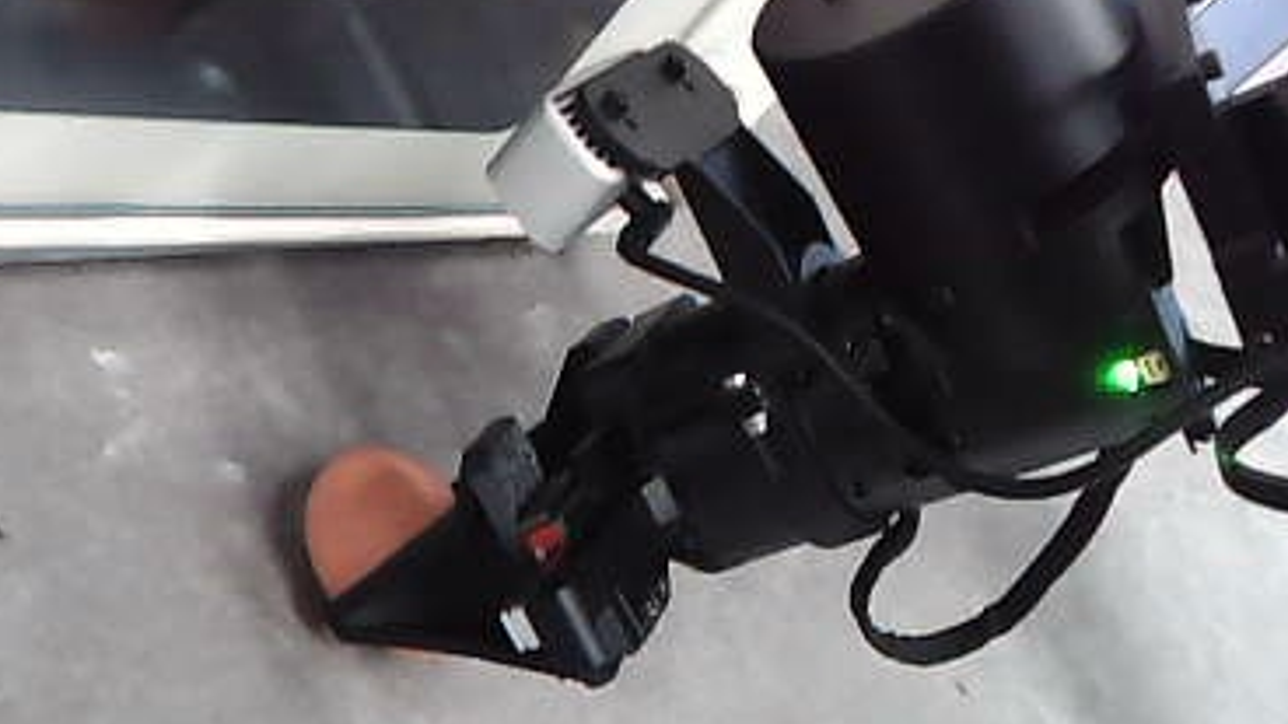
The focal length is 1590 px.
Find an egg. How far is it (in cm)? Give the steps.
Pixel: (358, 519)
Endpoints: (305, 551), (421, 462)
Size in the image = √((421 - 305)² + (551 - 462)²) = 146 px
True size ≈ 3.9 cm
Distance = focal length · true size / size in the image = 1590 · 3.9 / 146 = 42.5 cm
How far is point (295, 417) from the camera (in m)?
0.454
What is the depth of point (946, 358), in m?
0.324
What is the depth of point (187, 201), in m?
0.417
